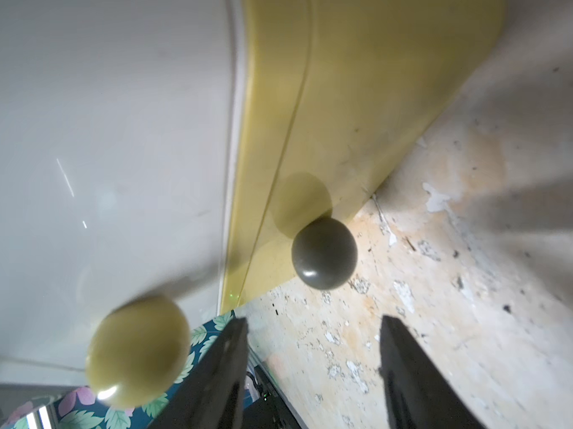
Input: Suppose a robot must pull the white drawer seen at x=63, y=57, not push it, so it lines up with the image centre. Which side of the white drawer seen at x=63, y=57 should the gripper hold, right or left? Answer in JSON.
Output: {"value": "right"}
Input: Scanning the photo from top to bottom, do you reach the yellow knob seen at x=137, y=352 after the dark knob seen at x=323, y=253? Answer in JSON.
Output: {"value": "yes"}
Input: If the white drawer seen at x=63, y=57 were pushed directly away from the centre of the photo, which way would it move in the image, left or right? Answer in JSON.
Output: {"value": "left"}
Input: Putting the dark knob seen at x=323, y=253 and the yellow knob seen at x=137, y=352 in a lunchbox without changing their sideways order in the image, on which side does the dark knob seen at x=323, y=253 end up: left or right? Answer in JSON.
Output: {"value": "right"}
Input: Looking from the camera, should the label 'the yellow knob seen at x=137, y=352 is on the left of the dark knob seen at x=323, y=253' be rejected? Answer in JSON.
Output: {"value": "no"}
